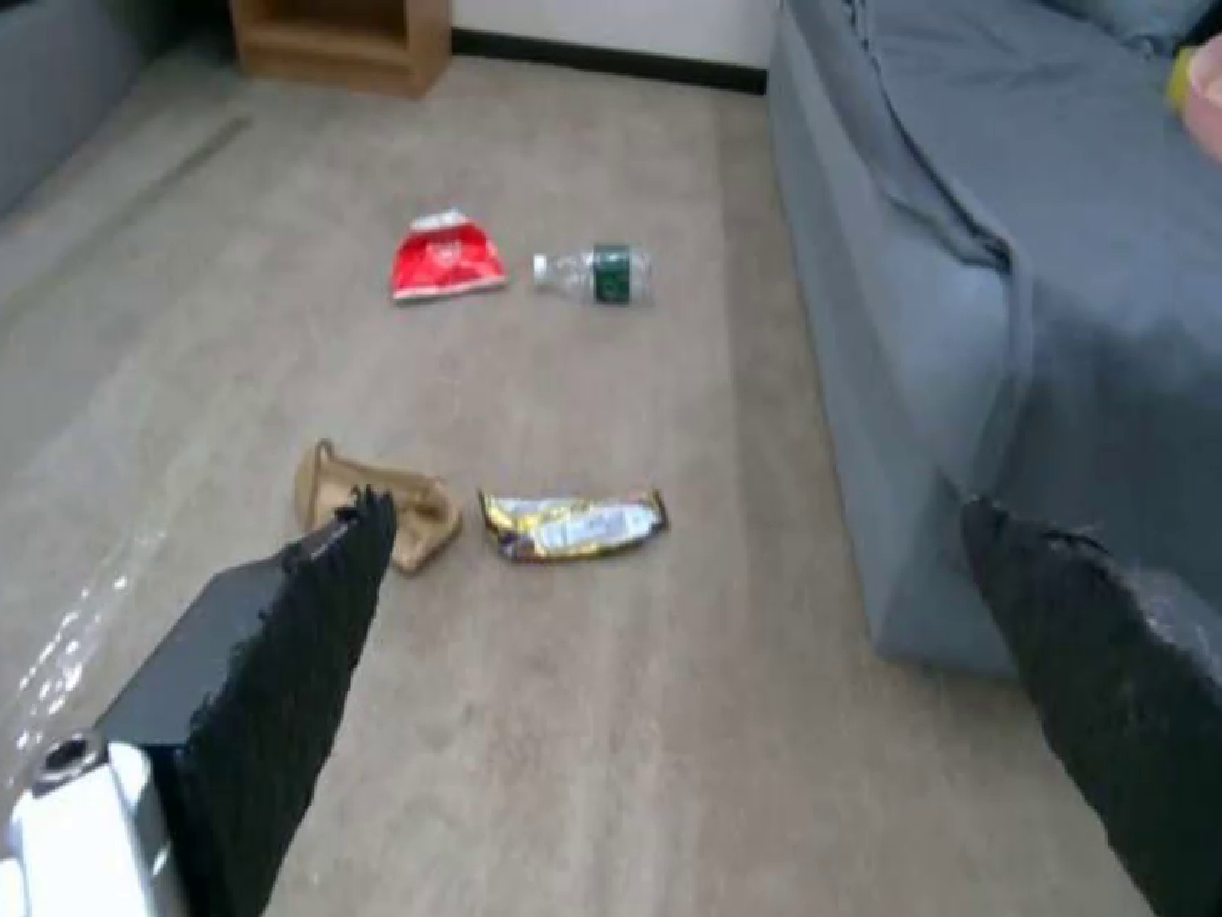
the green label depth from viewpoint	1044 mm
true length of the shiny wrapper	191 mm
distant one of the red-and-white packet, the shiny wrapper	The red-and-white packet
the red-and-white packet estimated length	151 mm
